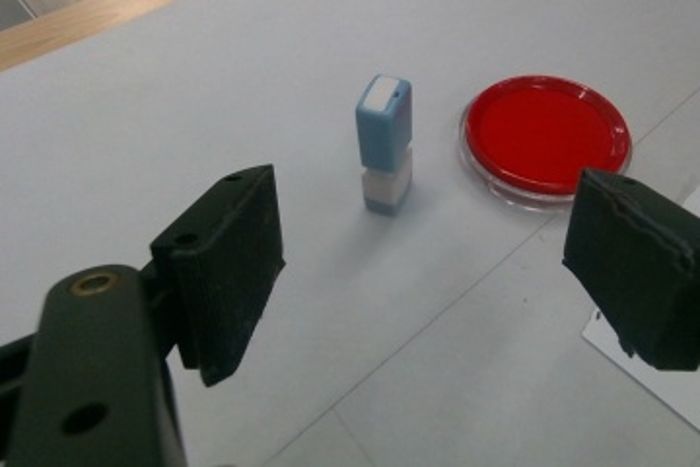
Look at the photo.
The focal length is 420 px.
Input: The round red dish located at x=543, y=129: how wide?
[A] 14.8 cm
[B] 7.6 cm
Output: [B]
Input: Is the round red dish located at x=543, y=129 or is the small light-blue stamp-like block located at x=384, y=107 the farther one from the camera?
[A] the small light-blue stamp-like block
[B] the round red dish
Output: [B]
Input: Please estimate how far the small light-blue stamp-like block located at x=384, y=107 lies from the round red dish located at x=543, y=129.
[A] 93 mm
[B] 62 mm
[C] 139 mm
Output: [A]
